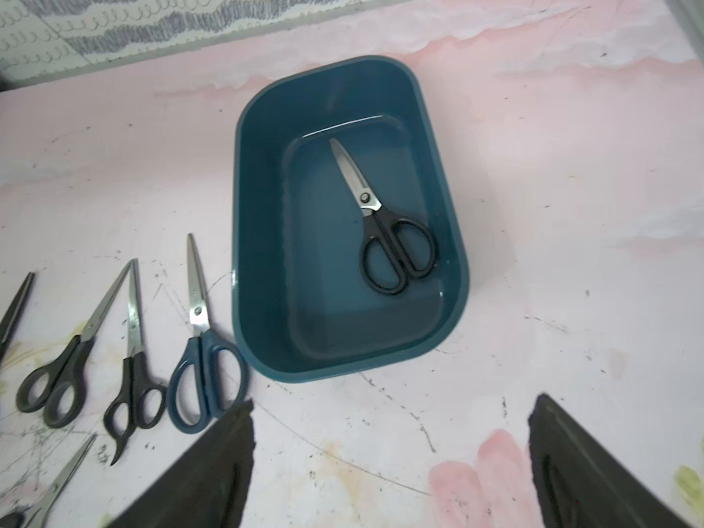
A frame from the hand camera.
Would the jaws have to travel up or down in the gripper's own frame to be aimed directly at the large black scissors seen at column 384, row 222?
In the end effector's frame, pointing straight at the large black scissors seen at column 384, row 222 requires the gripper to move down.
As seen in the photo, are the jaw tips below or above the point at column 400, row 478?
The jaw tips appear above the point at column 400, row 478 in the photo.
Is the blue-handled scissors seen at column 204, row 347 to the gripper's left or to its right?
It's left for the blue-handled scissors seen at column 204, row 347.
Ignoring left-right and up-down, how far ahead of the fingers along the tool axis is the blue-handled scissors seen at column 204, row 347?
That'd be 14.9 cm.
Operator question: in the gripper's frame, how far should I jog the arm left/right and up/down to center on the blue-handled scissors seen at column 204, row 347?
It's 15.8 cm to the left and 12.6 cm down.
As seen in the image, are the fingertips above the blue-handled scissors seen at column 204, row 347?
No.
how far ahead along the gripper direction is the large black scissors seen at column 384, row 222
Approximately 20.7 cm.
